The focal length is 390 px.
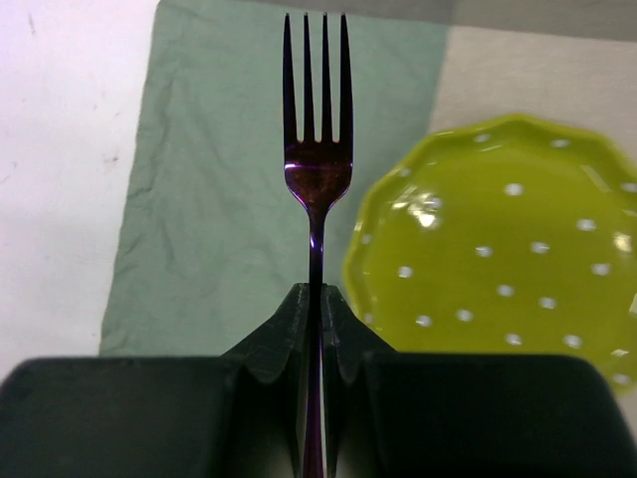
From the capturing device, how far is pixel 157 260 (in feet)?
0.981

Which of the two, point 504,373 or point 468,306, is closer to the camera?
point 504,373

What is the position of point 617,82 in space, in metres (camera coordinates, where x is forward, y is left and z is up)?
(0.234, -0.183, 0.094)

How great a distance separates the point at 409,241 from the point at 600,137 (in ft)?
0.407

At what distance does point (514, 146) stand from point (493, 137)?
0.047ft

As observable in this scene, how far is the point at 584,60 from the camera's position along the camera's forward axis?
0.237 m

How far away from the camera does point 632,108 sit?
23.4 cm

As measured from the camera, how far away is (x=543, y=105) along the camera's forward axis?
24.3 cm

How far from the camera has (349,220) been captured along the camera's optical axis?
0.270m

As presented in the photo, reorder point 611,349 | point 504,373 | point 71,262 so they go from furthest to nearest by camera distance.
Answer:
point 71,262 > point 611,349 > point 504,373

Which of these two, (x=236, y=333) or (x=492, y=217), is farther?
(x=236, y=333)

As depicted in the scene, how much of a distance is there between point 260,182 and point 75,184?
0.157 meters

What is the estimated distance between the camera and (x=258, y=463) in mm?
52

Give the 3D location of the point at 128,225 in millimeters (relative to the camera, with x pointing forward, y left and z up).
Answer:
(303, 144, 9)

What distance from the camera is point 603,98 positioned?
0.775 feet

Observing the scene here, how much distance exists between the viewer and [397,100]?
0.853 feet

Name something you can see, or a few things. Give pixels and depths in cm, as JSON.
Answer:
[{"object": "plate", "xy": [498, 258], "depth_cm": 25.0}, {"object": "fork", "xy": [317, 169], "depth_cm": 13.5}]

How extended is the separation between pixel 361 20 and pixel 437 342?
0.221 meters
